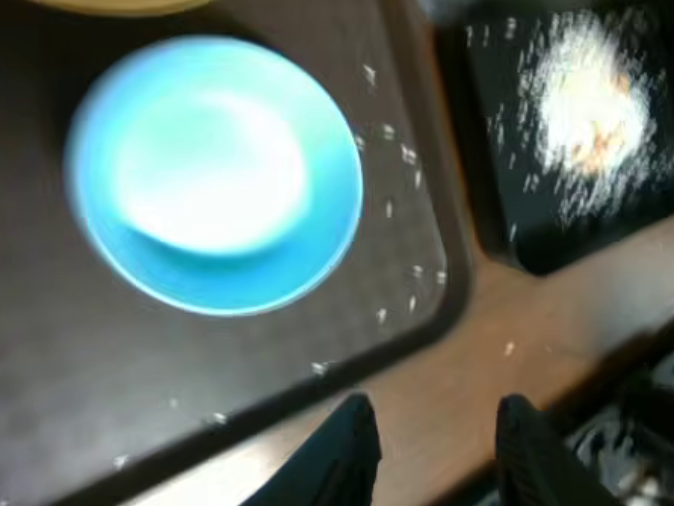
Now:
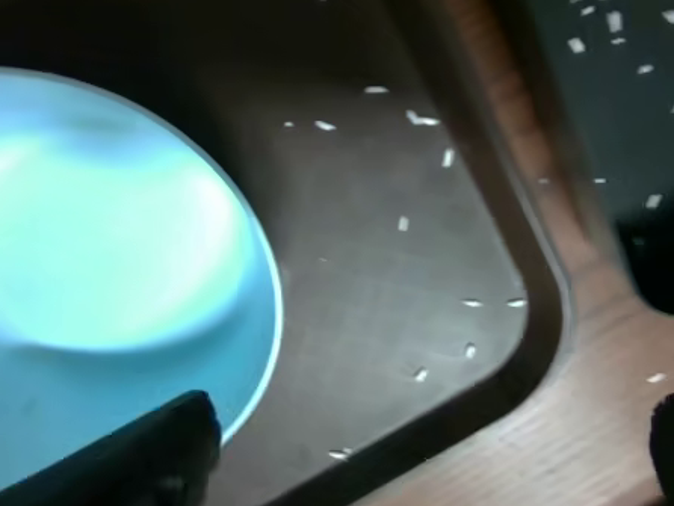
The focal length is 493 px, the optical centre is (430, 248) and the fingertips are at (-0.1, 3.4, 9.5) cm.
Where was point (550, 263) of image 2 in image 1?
[465, 247]
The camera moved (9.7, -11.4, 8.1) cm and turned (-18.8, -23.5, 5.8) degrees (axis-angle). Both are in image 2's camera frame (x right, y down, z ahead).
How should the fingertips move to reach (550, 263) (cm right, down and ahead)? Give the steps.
Match in image 1: (465, 247)
Lens distortion: small
Corrected for the turn = (465, 247) rotated by (18.8, 23.5, -5.8) degrees = (689, 49)
Shift in y = 49 − 263 = -214 px
Pixels from centre = 49 − 248 = -199 px
Depth = (focal length × move down − pixels from centre × move ahead) ÷ shift = (493 × (-11.4) − (-199) × 8.1) ÷ (-214) = (-5620.2 − (-1611.9)) ÷ (-214) = -4008.3 ÷ (-214) = 18.7 cm
Right of the camera = (x − centre x) × depth ÷ focal length = (550 − 430) × 18.7 ÷ 493 = 4.6 cm
Down from the camera = (y − centre y) × depth ÷ focal length = (263 − 248) × 18.7 ÷ 493 = 0.6 cm
From the fingertips = (right, down, depth) − fingertips = (4.6, 0.6, 18.7) − (-0.1, 3.4, 9.5) = (4.7, -2.8, 9.2) cm
Between the fingers? no
